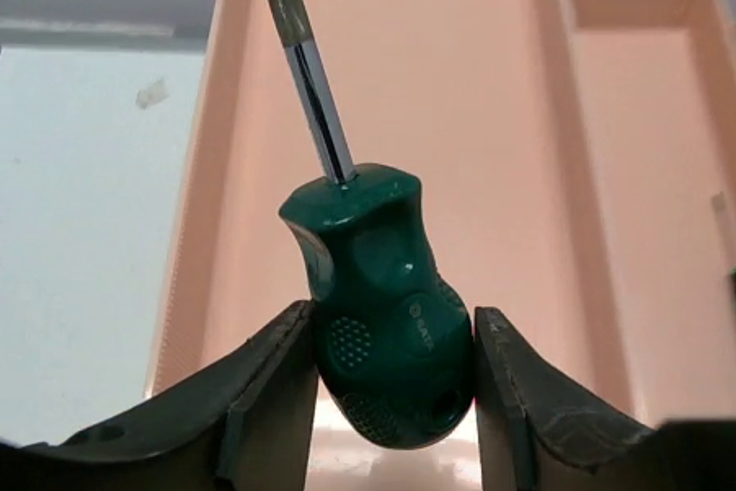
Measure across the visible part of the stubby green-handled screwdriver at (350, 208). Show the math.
Physical size ≈ 2.8 cm
Opposite edges: (287, 225), (421, 191)
Apparent size = √((421 - 287)² + (225 - 191)²) = 138 px
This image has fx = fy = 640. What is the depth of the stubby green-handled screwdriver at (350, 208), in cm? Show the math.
Distance from the camera = focal length × physical size / apparent size = 640 × 2.8 / 138 = 13.0 cm
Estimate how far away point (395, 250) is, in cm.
12.8
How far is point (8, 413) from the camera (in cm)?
43.9
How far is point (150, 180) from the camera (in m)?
0.528
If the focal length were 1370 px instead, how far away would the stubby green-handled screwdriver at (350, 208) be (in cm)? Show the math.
Distance from the camera = focal length × physical size / apparent size = 1370 × 2.8 / 138 = 27.8 cm
